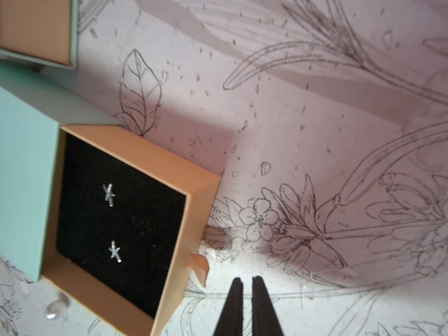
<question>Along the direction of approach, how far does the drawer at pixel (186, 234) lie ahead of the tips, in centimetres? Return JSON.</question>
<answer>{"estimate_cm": 0.8}</answer>
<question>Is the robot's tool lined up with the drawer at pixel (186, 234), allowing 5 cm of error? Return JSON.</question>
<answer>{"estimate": true}</answer>
